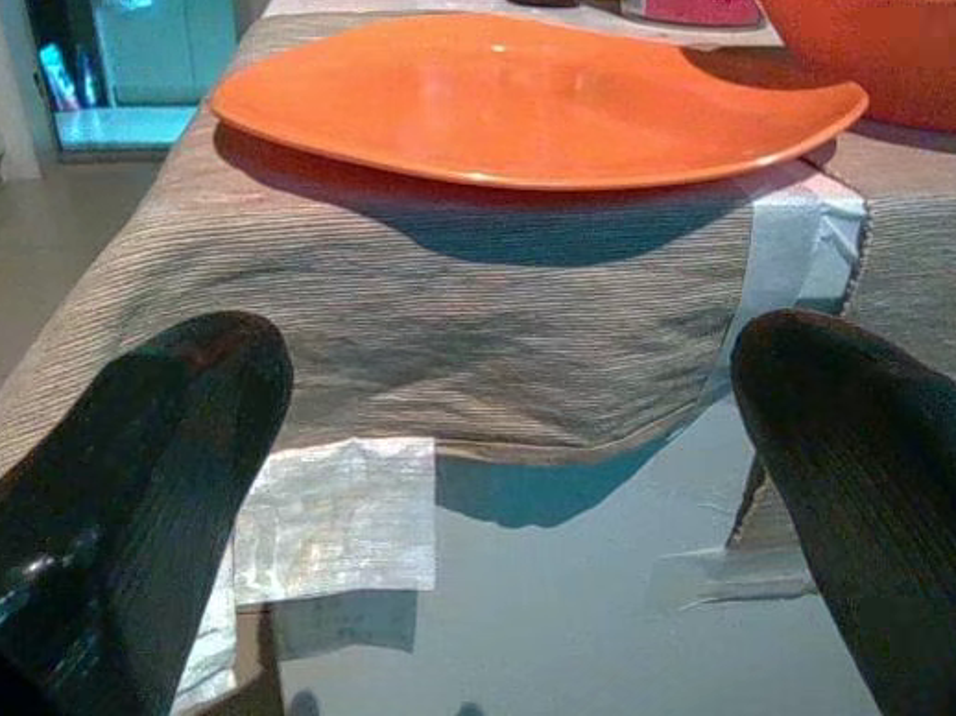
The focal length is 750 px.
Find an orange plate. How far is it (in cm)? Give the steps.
Pixel: (654, 124)
Edges: (245, 69), (821, 142)
Apparent span = sqrt((821 - 245)^2 + (142 - 69)^2) = 581 px
Real span: about 20.8 cm
Distance = focal length * real span / apparent span = 750 * 20.8 / 581 = 26.9 cm
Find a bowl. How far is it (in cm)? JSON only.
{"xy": [916, 23], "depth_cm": 25.3}
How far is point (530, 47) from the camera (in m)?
0.371
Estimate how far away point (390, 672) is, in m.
0.357
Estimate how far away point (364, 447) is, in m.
0.259
